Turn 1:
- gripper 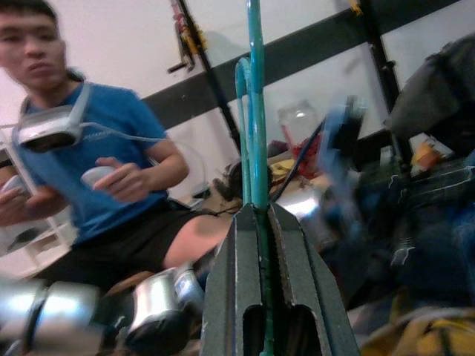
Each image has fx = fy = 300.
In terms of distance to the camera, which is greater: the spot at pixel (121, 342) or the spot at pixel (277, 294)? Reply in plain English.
Between the spot at pixel (121, 342) and the spot at pixel (277, 294), the object deeper in the scene is the spot at pixel (121, 342).
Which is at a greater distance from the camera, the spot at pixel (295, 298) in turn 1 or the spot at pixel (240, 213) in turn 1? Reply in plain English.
Given the spot at pixel (295, 298) in turn 1 and the spot at pixel (240, 213) in turn 1, the farther one from the lens is the spot at pixel (240, 213) in turn 1.
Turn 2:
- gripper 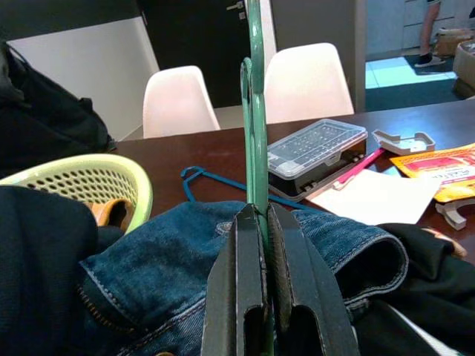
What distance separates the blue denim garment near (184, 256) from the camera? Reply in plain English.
The distance between the lens and the blue denim garment near (184, 256) is 14.7 cm.
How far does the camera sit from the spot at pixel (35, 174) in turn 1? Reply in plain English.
From where the picture was taken, the spot at pixel (35, 174) in turn 1 is about 92.1 cm away.
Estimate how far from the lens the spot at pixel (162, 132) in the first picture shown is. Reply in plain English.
Relative to the camera, the spot at pixel (162, 132) in the first picture shown sits at a depth of 99.7 cm.
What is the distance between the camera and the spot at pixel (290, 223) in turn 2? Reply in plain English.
The spot at pixel (290, 223) in turn 2 is at a depth of 9.0 cm.
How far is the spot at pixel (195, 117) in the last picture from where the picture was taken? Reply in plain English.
Measured from the camera, the spot at pixel (195, 117) in the last picture is 105.7 cm away.
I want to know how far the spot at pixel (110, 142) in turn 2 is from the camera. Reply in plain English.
The camera depth at the spot at pixel (110, 142) in turn 2 is 78.1 cm.
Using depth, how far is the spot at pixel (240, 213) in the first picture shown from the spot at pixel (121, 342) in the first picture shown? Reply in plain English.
The 3D distance between the spot at pixel (240, 213) in the first picture shown and the spot at pixel (121, 342) in the first picture shown comes to 26.9 cm.
